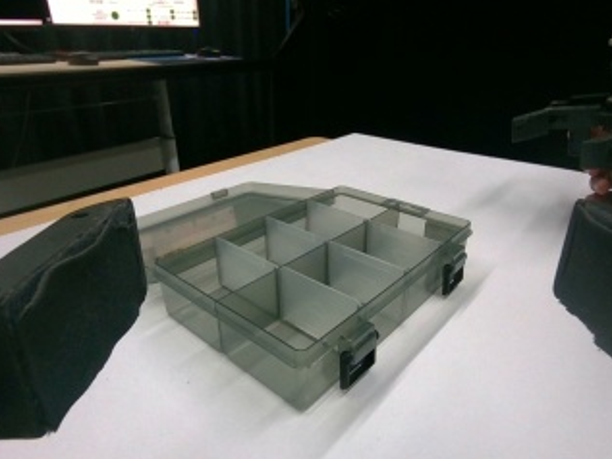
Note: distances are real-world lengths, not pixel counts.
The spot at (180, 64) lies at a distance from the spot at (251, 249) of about 1.140 m.
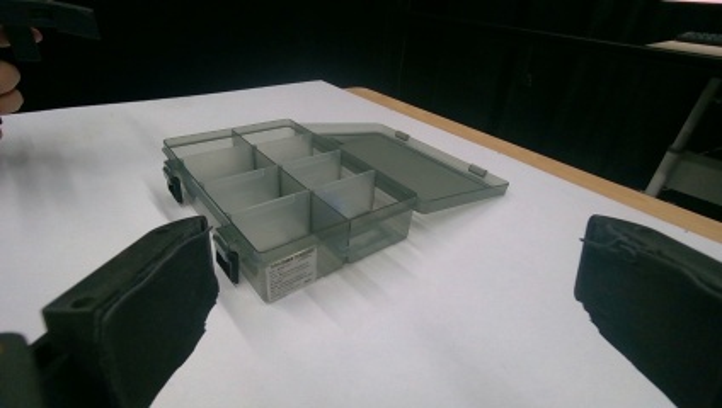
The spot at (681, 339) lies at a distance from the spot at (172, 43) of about 0.843 m.
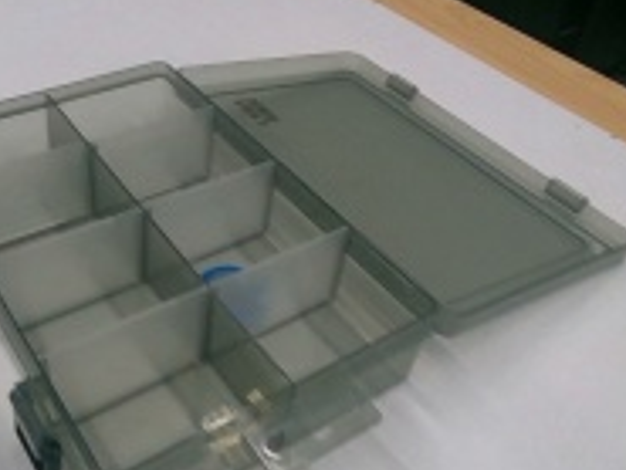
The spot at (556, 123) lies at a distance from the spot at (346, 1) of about 0.187 m.
